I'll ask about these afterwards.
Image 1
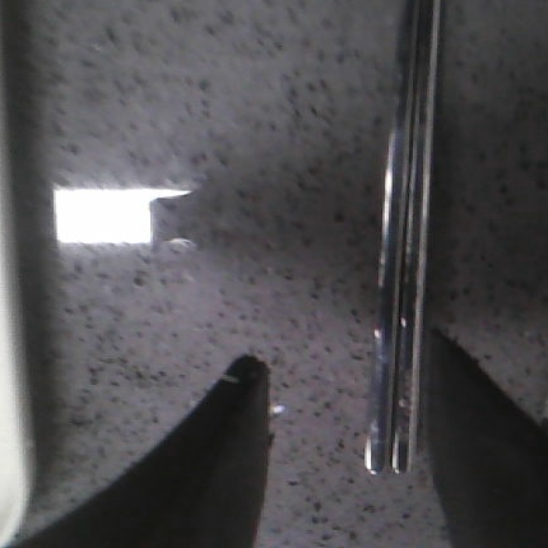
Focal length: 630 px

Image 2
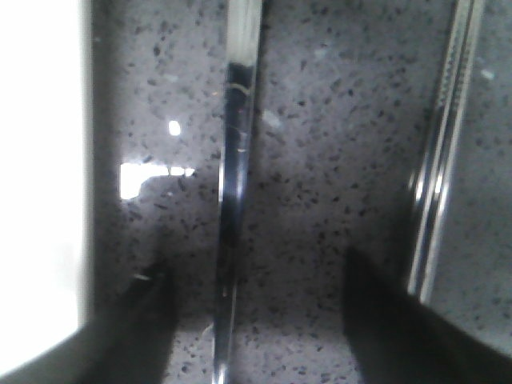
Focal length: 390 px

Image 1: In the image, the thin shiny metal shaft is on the right.
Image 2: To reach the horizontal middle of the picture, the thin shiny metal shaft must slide left.
